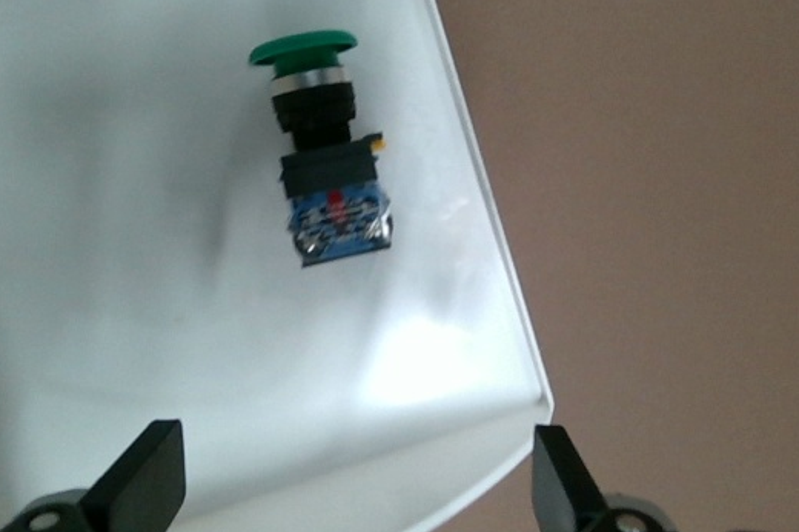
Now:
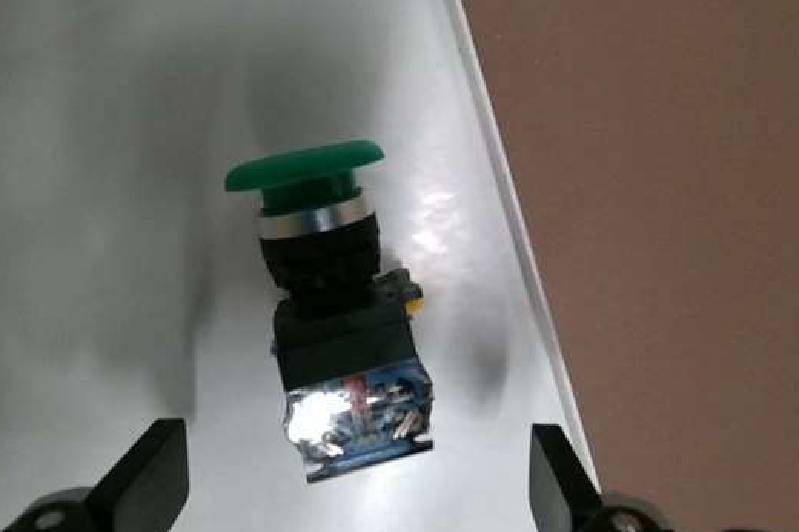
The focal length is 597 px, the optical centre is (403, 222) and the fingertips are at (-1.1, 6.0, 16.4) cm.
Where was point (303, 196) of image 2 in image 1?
[300, 62]
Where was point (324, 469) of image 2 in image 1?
[314, 258]
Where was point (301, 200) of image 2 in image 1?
[299, 65]
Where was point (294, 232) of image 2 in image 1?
[293, 88]
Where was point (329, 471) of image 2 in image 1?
[317, 259]
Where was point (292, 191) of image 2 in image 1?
[293, 59]
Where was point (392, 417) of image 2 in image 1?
[362, 223]
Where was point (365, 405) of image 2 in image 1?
[341, 212]
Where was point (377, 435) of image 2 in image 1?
[350, 235]
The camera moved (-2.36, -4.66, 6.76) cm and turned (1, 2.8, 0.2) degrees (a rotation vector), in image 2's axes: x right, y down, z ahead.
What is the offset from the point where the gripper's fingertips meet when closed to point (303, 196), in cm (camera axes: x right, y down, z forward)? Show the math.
In image 1: (300, 62)
Lens distortion: small
Corrected for the turn = (300, 62) rotated by (-1, -2.8, -0.2) degrees = (270, 72)
Shift in y = 72 - 196 = -124 px
Pixels from centre = 72 - 222 = -150 px
Depth = (focal length * move down - pixels from centre * move ahead) / shift = (597 * (-4.66) - (-150) * 6.76) / (-124) = (-2782.02 - (-1014)) / (-124) = -1768.02 / (-124) = 14.3 cm
Right of the camera = (x - centre x) * depth / focal length = (303 - 403) * 14.3 / 597 = -2.4 cm
Down from the camera = (y - centre y) * depth / focal length = (196 - 222) * 14.3 / 597 = -0.6 cm
Offset = (right, down, depth) - fingertips = (-2.4, -0.6, 14.3) - (-1.1, 6.0, 16.4) = (-1.3, -6.6, -2.1) cm
Would the fingertips close on that exact spot? no
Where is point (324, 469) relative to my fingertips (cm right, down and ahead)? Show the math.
In image 1: (314, 258)
Lens distortion: small
Corrected for the turn = (314, 258) rotated by (-1, -2.8, -0.2) degrees = (284, 269)
Shift in y = 269 - 469 = -200 px
Pixels from centre = 269 - 222 = 47 px
Depth = (focal length * move down - pixels from centre * move ahead) / shift = (597 * (-4.66) - 47 * 6.76) / (-200) = (-2782.02 - 317.72) / (-200) = -3099.74 / (-200) = 15.5 cm
Right of the camera = (x - centre x) * depth / focal length = (324 - 403) * 15.5 / 597 = -2.1 cm
Down from the camera = (y - centre y) * depth / focal length = (469 - 222) * 15.5 / 597 = 6.4 cm
Offset = (right, down, depth) - fingertips = (-2.1, 6.4, 15.5) - (-1.1, 6.0, 16.4) = (-1.0, 0.4, -0.9) cm
Would the fingertips close on that exact spot? yes
